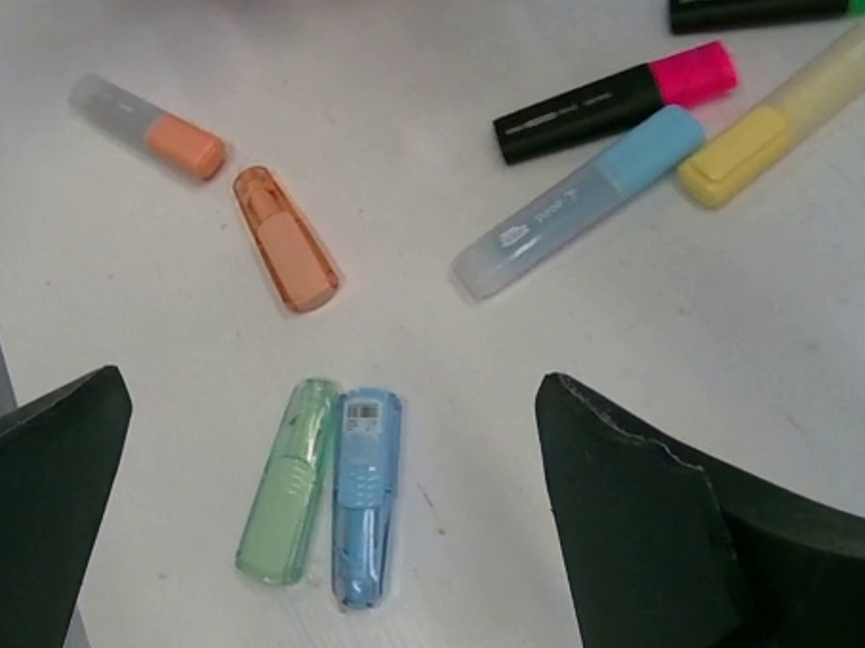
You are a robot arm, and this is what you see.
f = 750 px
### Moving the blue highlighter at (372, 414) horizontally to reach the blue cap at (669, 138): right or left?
Right.

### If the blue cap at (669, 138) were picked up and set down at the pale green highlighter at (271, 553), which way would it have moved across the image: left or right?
Left.

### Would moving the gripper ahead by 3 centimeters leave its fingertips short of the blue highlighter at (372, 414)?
Yes.

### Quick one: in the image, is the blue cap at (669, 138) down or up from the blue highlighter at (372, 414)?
Up.

